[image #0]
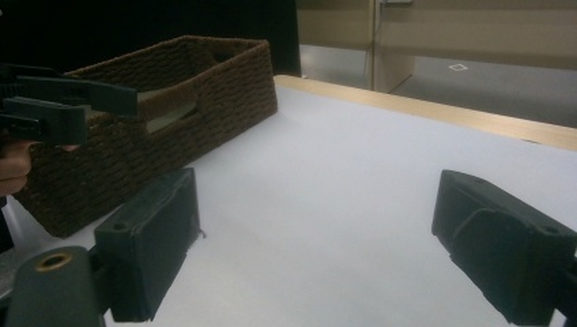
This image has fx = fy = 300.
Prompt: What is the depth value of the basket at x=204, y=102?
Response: about 424 mm

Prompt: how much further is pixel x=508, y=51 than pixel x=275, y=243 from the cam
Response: about 1055 mm

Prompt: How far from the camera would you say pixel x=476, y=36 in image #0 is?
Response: about 1406 mm

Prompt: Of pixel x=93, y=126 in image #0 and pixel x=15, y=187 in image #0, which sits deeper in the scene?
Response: pixel x=93, y=126 in image #0

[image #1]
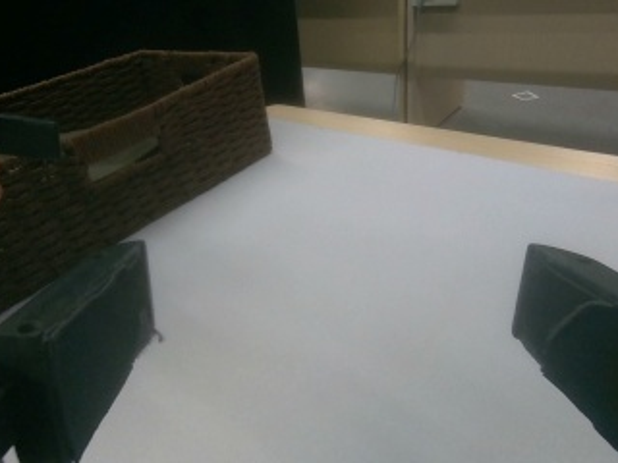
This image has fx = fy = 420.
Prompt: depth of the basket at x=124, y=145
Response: about 390 mm

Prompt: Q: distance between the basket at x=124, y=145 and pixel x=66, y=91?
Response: about 263 mm

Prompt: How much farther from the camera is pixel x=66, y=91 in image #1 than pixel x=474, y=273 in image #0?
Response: 487 mm

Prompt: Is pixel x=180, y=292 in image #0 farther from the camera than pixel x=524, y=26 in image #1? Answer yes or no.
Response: no

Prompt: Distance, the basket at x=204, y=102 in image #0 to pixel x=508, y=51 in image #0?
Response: about 1533 mm

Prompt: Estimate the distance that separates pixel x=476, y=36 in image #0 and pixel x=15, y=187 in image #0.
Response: about 1739 mm

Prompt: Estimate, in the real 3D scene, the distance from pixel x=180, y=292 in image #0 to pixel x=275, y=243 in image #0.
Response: about 99 mm

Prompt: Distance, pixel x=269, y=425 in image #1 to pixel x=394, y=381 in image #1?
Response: about 80 mm

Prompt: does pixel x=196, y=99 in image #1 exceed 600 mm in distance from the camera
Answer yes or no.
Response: no

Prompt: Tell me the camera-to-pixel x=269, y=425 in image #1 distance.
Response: about 244 mm

